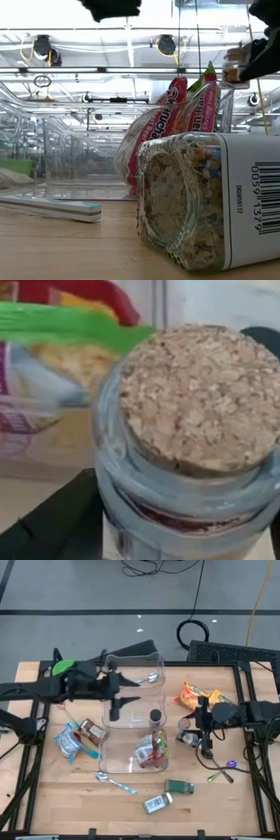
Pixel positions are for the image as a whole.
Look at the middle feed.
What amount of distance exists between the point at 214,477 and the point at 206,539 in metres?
0.017

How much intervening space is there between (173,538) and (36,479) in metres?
0.206

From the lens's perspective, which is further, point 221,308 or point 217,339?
point 221,308

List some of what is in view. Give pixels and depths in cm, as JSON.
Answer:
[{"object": "cork stopper", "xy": [207, 410], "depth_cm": 6.9}]

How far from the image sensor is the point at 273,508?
0.078 meters

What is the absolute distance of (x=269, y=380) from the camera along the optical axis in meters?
0.072

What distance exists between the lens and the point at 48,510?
0.080m

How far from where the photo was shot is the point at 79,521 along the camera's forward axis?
0.247ft

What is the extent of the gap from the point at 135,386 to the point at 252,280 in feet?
1.297

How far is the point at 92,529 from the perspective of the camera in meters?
0.084

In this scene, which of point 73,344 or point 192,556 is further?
point 73,344

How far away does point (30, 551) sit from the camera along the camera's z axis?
0.211 ft

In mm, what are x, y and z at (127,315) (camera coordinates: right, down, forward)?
(-5, -45, 187)

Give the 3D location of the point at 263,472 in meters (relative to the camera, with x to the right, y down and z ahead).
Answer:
(0.020, 0.008, 0.069)

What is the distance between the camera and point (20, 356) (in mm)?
167

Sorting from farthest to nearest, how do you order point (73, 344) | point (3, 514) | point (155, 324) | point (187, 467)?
point (155, 324), point (3, 514), point (73, 344), point (187, 467)

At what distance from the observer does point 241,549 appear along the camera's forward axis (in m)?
0.087

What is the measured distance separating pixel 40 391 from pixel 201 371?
0.117m
